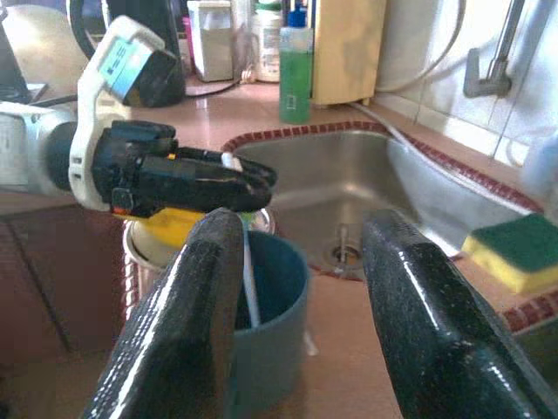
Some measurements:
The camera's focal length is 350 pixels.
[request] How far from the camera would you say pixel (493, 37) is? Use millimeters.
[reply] 535 millimeters
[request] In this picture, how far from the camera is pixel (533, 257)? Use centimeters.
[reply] 32.5 centimeters
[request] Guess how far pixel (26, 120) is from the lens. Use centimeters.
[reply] 23.4 centimeters
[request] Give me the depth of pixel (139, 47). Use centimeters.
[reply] 20.1 centimeters
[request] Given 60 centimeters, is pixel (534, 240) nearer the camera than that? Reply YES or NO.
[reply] YES
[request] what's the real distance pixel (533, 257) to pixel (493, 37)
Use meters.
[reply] 0.382 meters
